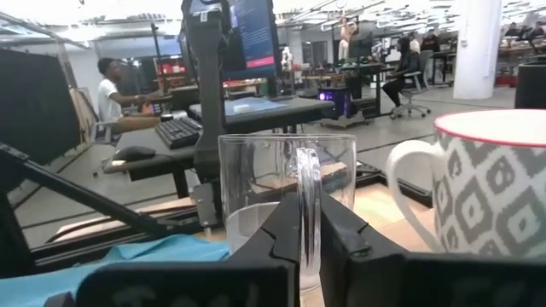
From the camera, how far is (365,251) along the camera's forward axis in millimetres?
62

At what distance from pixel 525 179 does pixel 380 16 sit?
18.657 feet

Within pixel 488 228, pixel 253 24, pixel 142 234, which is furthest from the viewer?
pixel 253 24

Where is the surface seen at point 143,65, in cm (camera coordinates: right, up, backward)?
(-211.9, 145.5, -446.4)

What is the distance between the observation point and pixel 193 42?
521 millimetres

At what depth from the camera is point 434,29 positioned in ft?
16.589

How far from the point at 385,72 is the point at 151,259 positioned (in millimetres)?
5087

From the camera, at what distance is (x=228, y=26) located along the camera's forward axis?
540 mm

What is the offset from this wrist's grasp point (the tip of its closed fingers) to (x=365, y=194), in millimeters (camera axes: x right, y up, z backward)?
(195, -70, -520)

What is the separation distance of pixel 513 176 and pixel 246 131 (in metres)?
0.828

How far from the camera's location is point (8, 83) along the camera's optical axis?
3269 millimetres

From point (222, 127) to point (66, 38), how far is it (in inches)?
209.76

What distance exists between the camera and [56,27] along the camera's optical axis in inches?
169.42

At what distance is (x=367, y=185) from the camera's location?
67.2cm

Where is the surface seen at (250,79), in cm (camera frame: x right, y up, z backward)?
(-8.1, 25.1, -92.5)

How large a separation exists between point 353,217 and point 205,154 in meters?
0.470

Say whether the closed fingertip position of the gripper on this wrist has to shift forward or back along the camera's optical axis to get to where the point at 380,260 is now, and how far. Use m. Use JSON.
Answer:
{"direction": "back", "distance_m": 0.056}

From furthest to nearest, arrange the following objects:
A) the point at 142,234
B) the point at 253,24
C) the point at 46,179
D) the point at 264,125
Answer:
the point at 264,125, the point at 253,24, the point at 142,234, the point at 46,179

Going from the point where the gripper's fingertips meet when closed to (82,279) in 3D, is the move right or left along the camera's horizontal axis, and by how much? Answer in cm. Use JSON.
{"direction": "left", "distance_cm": 3.6}

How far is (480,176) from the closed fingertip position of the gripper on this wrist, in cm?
9.8

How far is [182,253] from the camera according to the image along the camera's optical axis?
1.498 feet

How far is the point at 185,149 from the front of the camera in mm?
879

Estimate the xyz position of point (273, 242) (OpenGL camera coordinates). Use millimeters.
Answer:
(0, -21, -66)

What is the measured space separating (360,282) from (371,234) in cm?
1.3

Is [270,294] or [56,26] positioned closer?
[270,294]

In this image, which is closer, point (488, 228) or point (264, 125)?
point (488, 228)

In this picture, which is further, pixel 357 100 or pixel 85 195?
pixel 357 100
